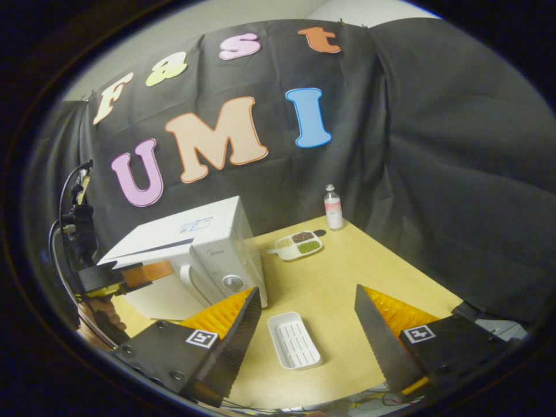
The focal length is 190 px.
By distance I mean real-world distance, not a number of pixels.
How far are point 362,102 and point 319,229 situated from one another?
2.224 ft

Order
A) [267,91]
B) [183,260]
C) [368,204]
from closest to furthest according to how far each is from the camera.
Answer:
[183,260]
[267,91]
[368,204]

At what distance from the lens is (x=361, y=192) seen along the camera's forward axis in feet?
2.73

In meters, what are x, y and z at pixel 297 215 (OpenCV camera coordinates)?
(0.087, 0.033, 0.810)

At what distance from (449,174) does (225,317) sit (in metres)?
0.84

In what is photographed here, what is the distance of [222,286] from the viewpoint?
1.113 ft

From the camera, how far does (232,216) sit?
394mm

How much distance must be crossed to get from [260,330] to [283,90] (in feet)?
2.94

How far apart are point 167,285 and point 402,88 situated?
1167mm

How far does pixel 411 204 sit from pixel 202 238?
35.53 inches

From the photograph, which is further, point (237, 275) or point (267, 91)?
point (267, 91)

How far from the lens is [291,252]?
600 millimetres

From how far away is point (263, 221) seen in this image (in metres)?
0.79

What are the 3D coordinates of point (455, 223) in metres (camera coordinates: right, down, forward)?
(0.738, 0.065, 0.506)

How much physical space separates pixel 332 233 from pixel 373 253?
21.1cm

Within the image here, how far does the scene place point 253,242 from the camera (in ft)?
1.77

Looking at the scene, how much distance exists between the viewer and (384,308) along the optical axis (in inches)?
3.45

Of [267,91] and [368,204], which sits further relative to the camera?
[368,204]

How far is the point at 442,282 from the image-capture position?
60.0 cm

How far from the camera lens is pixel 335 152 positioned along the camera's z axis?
0.73 meters

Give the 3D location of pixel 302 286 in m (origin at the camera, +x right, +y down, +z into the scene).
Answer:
(0.058, 0.231, 0.439)

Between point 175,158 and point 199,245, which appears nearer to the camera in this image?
point 199,245

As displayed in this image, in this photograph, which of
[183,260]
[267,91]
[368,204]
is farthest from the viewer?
[368,204]
